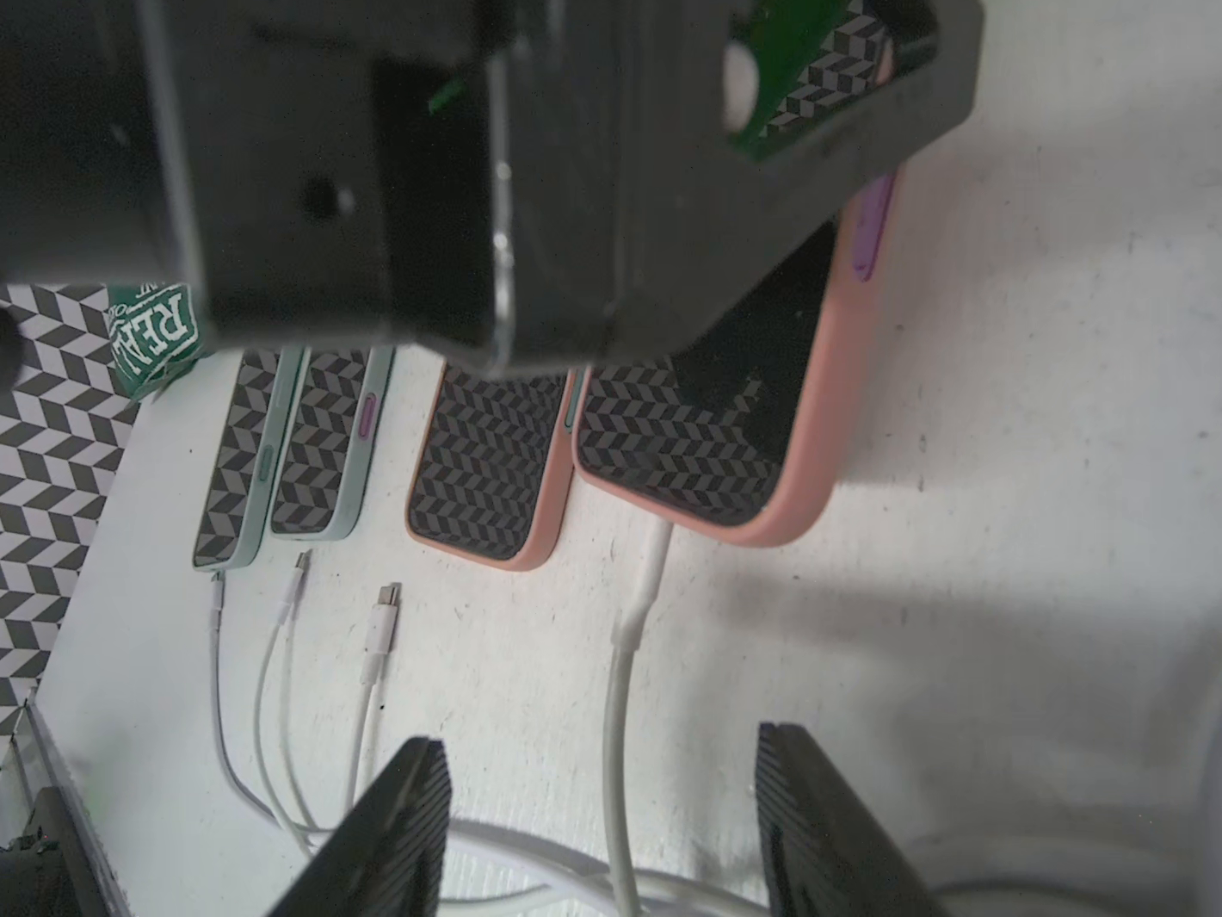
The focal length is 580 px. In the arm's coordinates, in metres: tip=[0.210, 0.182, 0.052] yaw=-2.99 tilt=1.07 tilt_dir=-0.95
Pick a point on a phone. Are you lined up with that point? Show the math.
Phone: pixel (496, 452)
Going straight down, the gripper lands at: (707, 738)
Error right in the image ≈ -0.055 m
Error up in the image ≈ 0.074 m
Image right, in the arm's axes = (cos(yaw), sin(yaw)) = (cos(-2.99), sin(-2.99)) = (-0.989, -0.151)
Image up, in the arm's axes = (-sin(yaw), cos(yaw)) = (0.151, -0.989)
Move = error right × image right + error up × image up = -0.055 × (-0.989, -0.151) + 0.074 × (0.151, -0.989) = (0.066, -0.065) m
Target = tip + move = (0.210, 0.182) + (0.066, -0.065) = (0.276, 0.117) m
Distance to move = √(0.066² + (-0.065)²) = 0.093 m
Lined up (within 0.02 m)? 0.093 ≥ 0.02, so no
